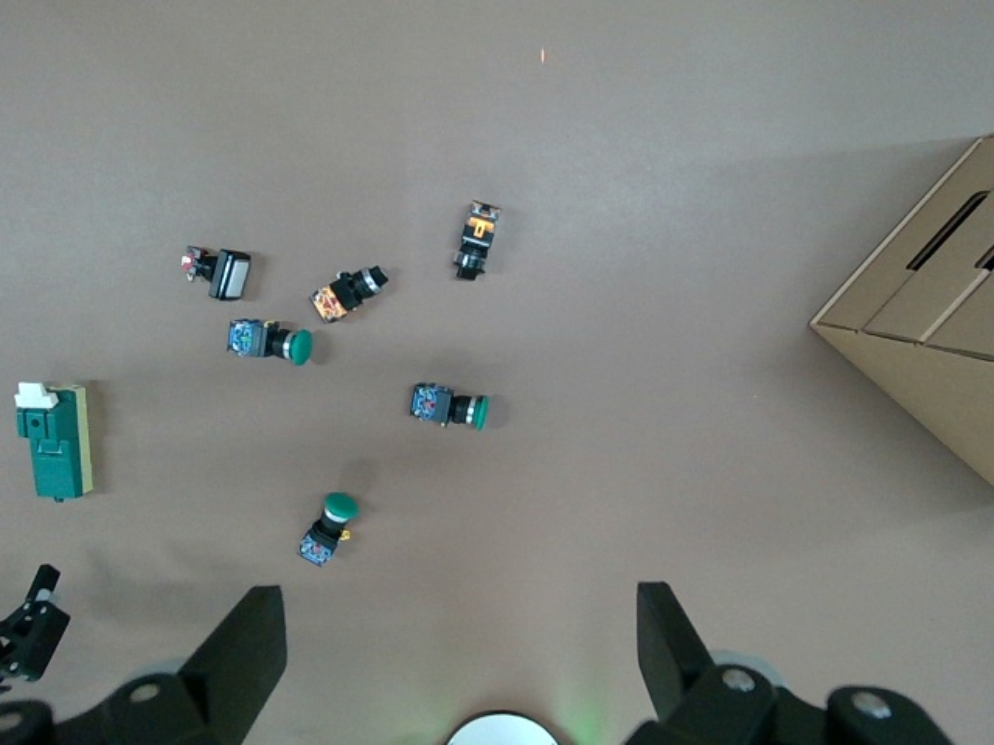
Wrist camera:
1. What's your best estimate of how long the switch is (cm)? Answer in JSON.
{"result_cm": 12.8}
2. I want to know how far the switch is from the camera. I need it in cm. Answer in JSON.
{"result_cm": 62.8}
